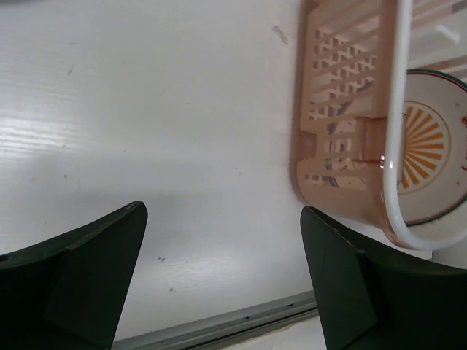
From the rack at pixel [343, 124], the jaws are off to the left as seen in the photo.
Best lateral move for the gripper to line up with the sunburst plate at pixel [430, 156]: right.
